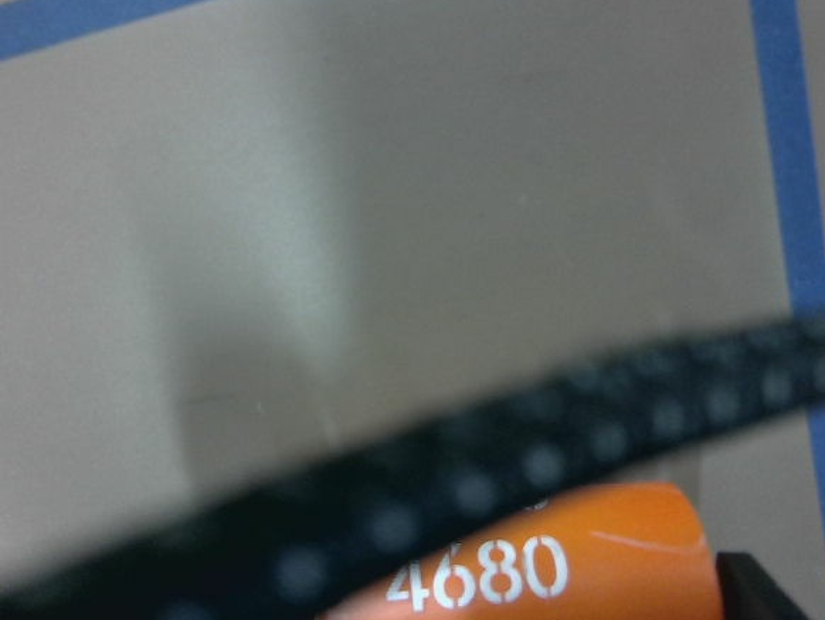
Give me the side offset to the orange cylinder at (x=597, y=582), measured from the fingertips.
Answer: Right 1.5cm.
